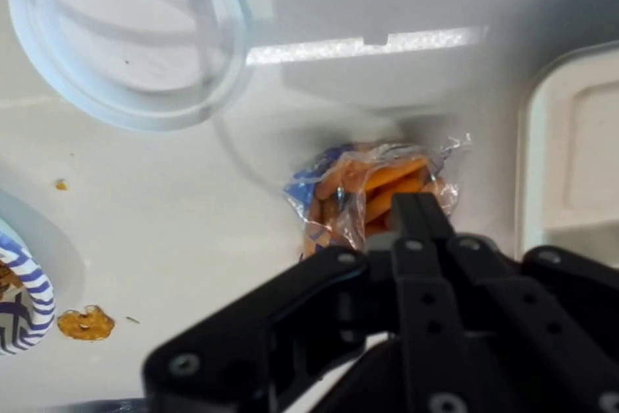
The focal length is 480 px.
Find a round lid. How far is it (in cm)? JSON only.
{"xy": [126, 8], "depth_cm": 20.5}
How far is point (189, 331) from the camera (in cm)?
9.4
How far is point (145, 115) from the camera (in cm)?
22.9
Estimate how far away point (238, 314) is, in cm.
9.9
